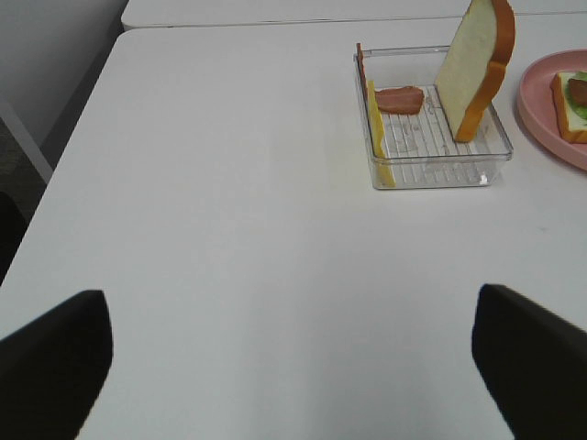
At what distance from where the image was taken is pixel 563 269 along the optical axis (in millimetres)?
401

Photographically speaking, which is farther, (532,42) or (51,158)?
(51,158)

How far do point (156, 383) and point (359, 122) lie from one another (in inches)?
13.90

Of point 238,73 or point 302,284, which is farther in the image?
point 238,73

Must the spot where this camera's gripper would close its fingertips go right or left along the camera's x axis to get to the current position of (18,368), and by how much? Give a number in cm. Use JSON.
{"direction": "left", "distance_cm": 4.9}

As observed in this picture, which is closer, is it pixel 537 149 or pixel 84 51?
pixel 537 149

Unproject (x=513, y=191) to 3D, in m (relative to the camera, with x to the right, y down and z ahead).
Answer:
(0.224, -0.009, 0.462)

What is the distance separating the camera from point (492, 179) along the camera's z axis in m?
0.46

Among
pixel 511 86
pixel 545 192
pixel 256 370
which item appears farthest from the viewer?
pixel 511 86

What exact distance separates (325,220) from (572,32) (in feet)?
1.59

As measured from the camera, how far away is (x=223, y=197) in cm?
47.0

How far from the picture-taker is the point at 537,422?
0.10 meters

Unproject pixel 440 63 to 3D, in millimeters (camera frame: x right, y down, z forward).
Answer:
(185, -169, 566)

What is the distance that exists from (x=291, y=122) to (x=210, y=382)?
12.22 inches

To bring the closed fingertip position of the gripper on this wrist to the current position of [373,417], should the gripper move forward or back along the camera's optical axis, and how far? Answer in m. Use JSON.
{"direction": "forward", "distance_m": 0.205}

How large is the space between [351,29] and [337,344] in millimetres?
482

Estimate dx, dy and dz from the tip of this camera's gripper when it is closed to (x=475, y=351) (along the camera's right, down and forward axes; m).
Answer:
(0.049, 0.009, 0.001)

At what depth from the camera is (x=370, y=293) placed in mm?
392

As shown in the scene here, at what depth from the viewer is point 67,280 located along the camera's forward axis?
412mm

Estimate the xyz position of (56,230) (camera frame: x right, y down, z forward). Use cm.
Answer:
(-23.2, 3.0, 45.0)

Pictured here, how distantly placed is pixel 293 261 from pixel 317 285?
0.110 ft

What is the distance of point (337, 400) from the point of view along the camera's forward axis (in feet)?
1.10

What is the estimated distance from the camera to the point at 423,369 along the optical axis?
0.35m

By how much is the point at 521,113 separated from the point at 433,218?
188 millimetres

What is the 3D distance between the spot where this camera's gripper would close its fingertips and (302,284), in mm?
282

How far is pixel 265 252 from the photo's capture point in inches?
16.68

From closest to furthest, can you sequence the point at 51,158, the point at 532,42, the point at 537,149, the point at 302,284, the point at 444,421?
the point at 444,421 → the point at 302,284 → the point at 537,149 → the point at 532,42 → the point at 51,158
